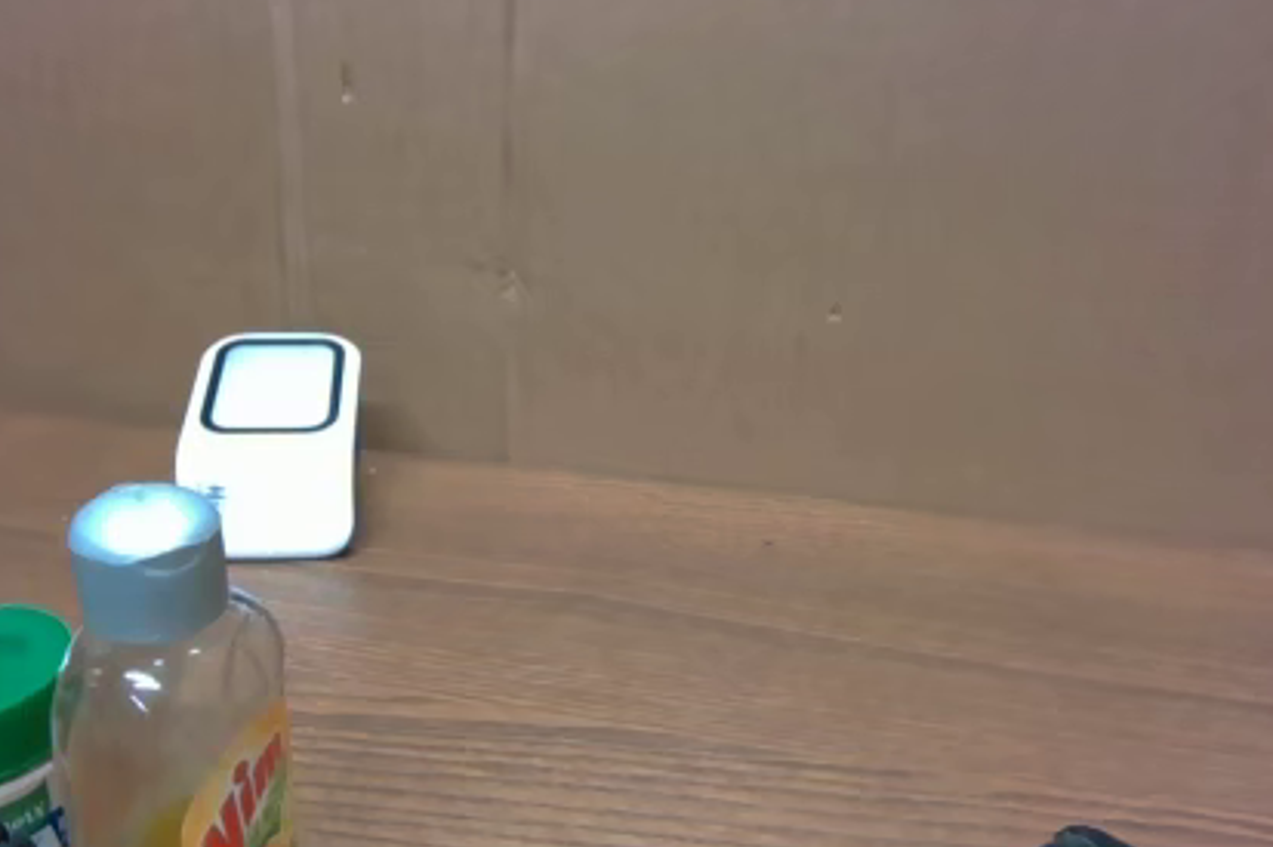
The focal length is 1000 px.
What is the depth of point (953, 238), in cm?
54.4
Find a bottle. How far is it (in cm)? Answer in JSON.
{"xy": [171, 728], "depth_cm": 21.5}
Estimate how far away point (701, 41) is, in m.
0.53
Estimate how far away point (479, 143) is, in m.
0.58
